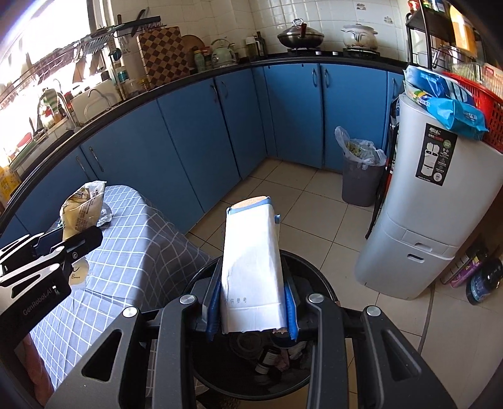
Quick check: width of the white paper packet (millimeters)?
Probably around 31 millimeters.
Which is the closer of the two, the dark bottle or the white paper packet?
It looks like the white paper packet is nearer.
